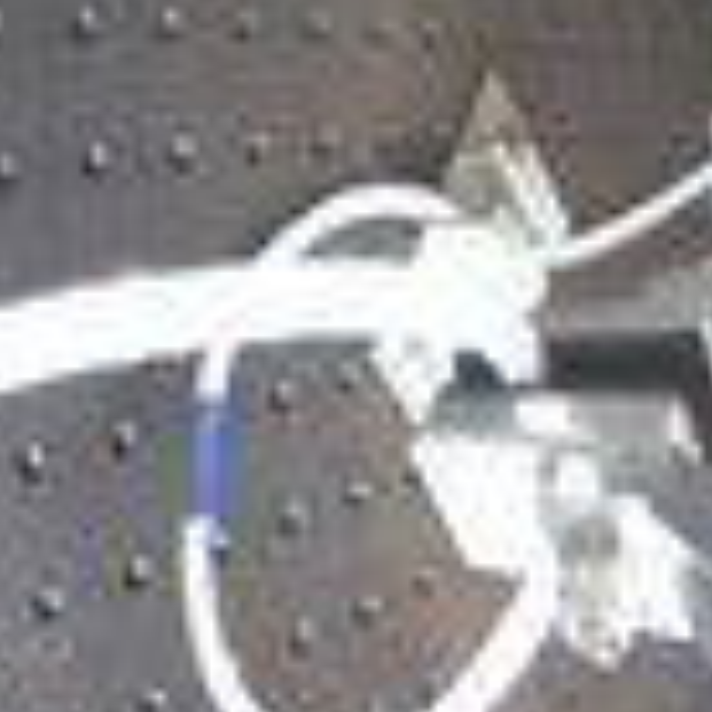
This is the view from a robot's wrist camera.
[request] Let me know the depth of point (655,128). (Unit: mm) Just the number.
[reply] 440
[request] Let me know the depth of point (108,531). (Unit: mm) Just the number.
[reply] 255
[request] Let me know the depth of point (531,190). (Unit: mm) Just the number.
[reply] 341
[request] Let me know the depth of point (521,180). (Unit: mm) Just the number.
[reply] 339
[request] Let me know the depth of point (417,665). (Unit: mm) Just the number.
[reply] 332
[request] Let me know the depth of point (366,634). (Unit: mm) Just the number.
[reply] 316
